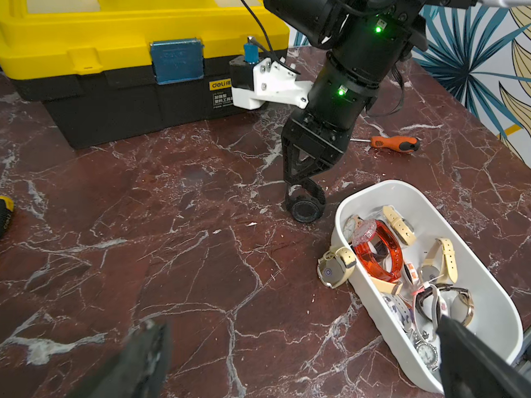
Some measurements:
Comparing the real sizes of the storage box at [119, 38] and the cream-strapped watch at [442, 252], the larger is the storage box.
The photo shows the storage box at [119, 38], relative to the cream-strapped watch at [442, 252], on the left.
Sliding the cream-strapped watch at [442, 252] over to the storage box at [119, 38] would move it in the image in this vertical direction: up.
